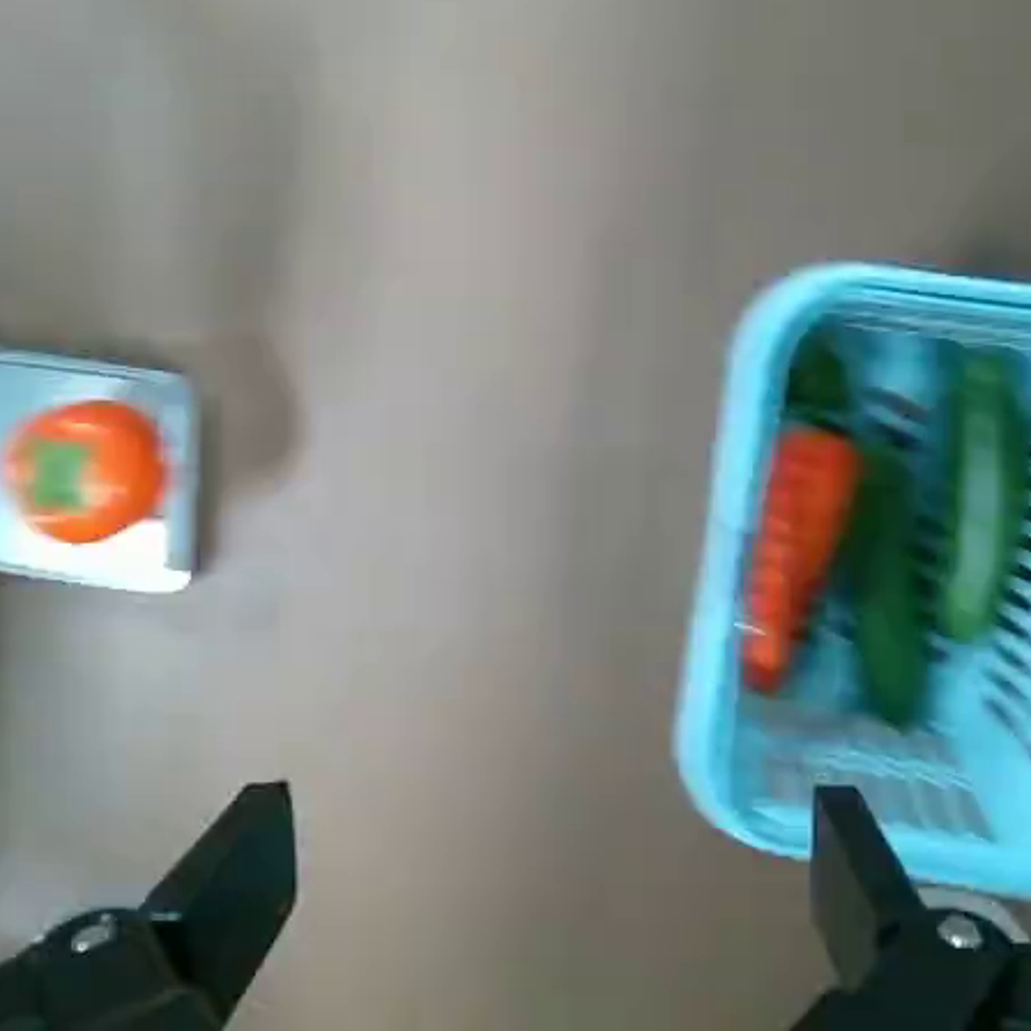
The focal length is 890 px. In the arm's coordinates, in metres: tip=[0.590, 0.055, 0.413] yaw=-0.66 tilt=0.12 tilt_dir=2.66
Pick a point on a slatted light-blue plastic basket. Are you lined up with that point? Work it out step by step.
Slatted light-blue plastic basket: pixel (1006, 799)
Going straight down, the gripper lands at: (676, 480)
Error right in the picture ≈ 0.172 m
Error up in the picture ≈ -0.148 m
Picture right, in the arm's axes = (cos(yaw), sin(yaw)) = (cos(-0.66), sin(-0.66)) = (0.790, -0.613)
Picture up, in the arm's axes = (-sin(yaw), cos(yaw)) = (0.613, 0.790)
Move = error right × picture right + error up × picture up = 0.172 × (0.790, -0.613) + (-0.148) × (0.613, 0.790) = (0.045, -0.222) m
Goal = tip + move = (0.590, 0.055) + (0.045, -0.222) = (0.635, -0.167) m
Distance to move = √(0.045² + (-0.222)²) = 0.227 m
Lined up (within 0.02 m)? 0.227 ≥ 0.02, so no
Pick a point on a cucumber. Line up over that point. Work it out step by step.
Cucumber: pixel (986, 422)
Going straight down, the gripper lands at: (676, 480)
Error right in the picture ≈ 0.172 m
Error up in the picture ≈ 0.039 m
Picture right, in the arm's axes = (cos(yaw), sin(yaw)) = (cos(-0.66), sin(-0.66)) = (0.790, -0.613)
Picture up, in the arm's axes = (-sin(yaw), cos(yaw)) = (0.613, 0.790)
Move = error right × picture right + error up × picture up = 0.172 × (0.790, -0.613) + 0.039 × (0.613, 0.790) = (0.160, -0.075) m
Goal = tip + move = (0.590, 0.055) + (0.160, -0.075) = (0.750, -0.020) m
Distance to move = √(0.160² + (-0.075)²) = 0.177 m
Already lined up (within 0.02 m)? 0.177 ≥ 0.02, so no
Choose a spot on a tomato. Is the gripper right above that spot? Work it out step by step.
Tomato: pixel (86, 466)
Going straight down, the gripper lands at: (676, 480)
Error right in the picture ≈ -0.322 m
Error up in the picture ≈ 0.021 m
Picture right, in the arm's axes = (cos(yaw), sin(yaw)) = (cos(-0.66), sin(-0.66)) = (0.790, -0.613)
Picture up, in the arm's axes = (-sin(yaw), cos(yaw)) = (0.613, 0.790)
Move = error right × picture right + error up × picture up = -0.322 × (0.790, -0.613) + 0.021 × (0.613, 0.790) = (-0.242, 0.214) m
Goal = tip + move = (0.590, 0.055) + (-0.242, 0.214) = (0.348, 0.269) m
Distance to move = √((-0.242)² + 0.214²) = 0.323 m
Lined up (within 0.02 m)? 0.323 ≥ 0.02, so no
